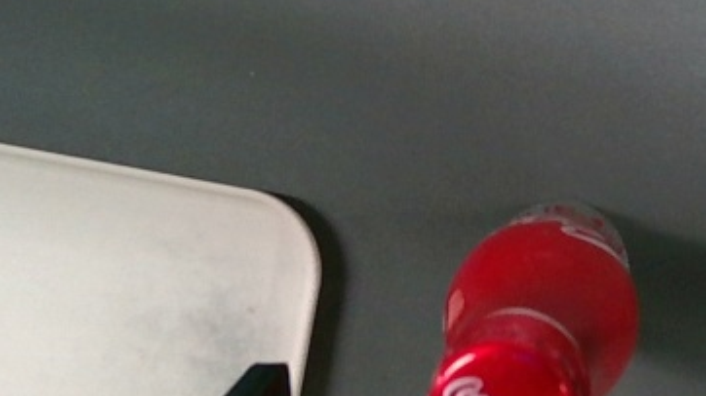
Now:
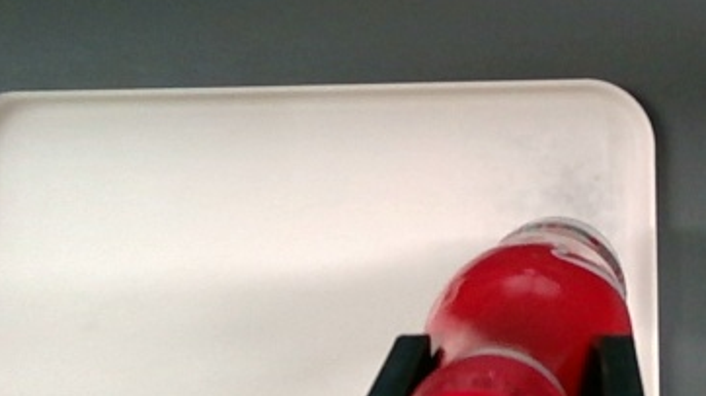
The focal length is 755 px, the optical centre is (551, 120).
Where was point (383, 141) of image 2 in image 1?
[7, 210]
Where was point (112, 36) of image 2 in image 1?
out of view
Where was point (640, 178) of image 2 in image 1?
[300, 322]
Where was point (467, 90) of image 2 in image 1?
[119, 169]
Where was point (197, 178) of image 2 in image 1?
out of view
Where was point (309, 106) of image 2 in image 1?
out of view
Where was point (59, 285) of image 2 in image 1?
out of view
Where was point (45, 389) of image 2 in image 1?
out of view
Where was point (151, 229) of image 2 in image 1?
out of view
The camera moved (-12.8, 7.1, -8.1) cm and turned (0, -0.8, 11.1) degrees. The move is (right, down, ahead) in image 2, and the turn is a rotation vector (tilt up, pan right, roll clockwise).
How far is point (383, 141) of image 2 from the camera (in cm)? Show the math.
Match in image 1: (7, 210)
Lens distortion: too large to triangulate
Estimated depth ≈ 40.7 cm
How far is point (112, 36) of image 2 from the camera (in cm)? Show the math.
Match in image 1: out of view, so can't triangulate
Estimated depth ≈ 42.1 cm
